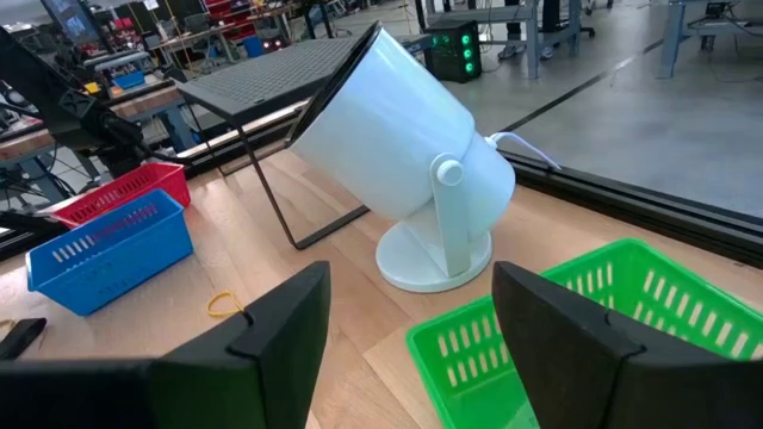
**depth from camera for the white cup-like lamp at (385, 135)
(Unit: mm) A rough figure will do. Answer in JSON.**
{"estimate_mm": 236}

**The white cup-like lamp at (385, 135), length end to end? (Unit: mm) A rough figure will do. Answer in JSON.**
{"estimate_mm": 196}

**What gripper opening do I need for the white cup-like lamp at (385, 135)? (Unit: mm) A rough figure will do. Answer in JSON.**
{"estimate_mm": 96}

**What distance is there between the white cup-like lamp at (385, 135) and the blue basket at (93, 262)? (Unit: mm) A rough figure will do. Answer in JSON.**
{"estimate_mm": 336}

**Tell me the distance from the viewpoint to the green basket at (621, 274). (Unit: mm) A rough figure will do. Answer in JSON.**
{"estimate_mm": 236}

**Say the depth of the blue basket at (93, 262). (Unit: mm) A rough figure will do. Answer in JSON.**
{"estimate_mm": 381}

